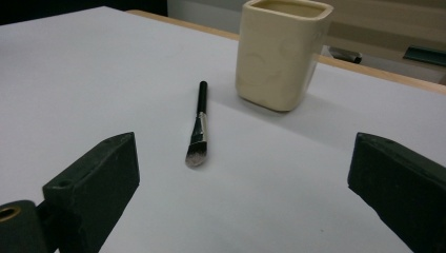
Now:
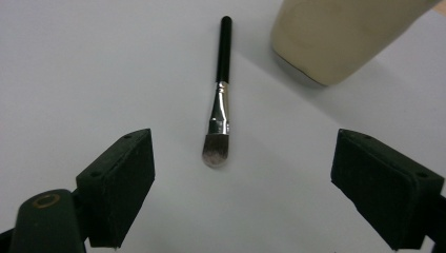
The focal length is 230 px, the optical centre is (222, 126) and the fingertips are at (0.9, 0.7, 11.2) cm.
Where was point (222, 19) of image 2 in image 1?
[200, 83]
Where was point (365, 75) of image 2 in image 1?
[315, 106]
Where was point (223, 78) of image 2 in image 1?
[202, 110]
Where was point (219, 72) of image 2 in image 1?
[199, 108]
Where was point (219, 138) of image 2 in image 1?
[199, 144]
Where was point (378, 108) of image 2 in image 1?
[333, 124]
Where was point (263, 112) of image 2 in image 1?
[236, 132]
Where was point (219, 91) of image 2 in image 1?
[199, 116]
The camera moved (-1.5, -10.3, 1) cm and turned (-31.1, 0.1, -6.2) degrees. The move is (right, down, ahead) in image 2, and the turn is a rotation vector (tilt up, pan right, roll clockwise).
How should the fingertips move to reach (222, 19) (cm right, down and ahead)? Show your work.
Match in image 1: (200, 83)
Lens distortion: small
With the camera's turn undone = (200, 83) rotated by (31.1, -0.1, 6.2) degrees = (207, -82)
Disparity in y = -82 − 19 = -101 px
Pixels from centre = -82 − 126 = -208 px
Depth = (focal length × move down − pixels from centre × move ahead) ÷ disparity = (230 × (-10.3) − (-208) × 1) ÷ (-101) = (-2369 − (-208)) ÷ (-101) = -2161 ÷ (-101) = 21.4 cm
Right of the camera = (x − centre x) × depth ÷ focal length = (222 − 222) × 21.4 ÷ 230 = 0.0 cm
Down from the camera = (y − centre y) × depth ÷ focal length = (19 − 126) × 21.4 ÷ 230 = -10.0 cm
From the fingertips = (right, down, depth) − fingertips = (0.0, -10.0, 21.4) − (0.9, 0.7, 11.2) = (-0.9, -10.7, 10.2) cm
Would the fingertips close on that exact spot? no
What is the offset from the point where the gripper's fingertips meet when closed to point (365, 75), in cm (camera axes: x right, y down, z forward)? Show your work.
Match in image 1: (315, 106)
Lens distortion: small
With the camera's turn undone = (315, 106) rotated by (31.1, -0.1, 6.2) degrees = (344, -27)
Disparity in y = -27 − 75 = -102 px
Pixels from centre = -27 − 126 = -153 px
Depth = (focal length × move down − pixels from centre × move ahead) ÷ disparity = (230 × (-10.3) − (-153) × 1) ÷ (-102) = (-2369 − (-153)) ÷ (-102) = -2216 ÷ (-102) = 21.7 cm
Right of the camera ≈ 13.6 cm
Down from the camera ≈ -4.9 cm
From the fingertips = (right, down, depth) − fingertips = (13.6, -4.9, 21.7) − (0.9, 0.7, 11.2) = (12.7, -5.6, 10.5) cm
Would the fingertips close on that exact spot? no
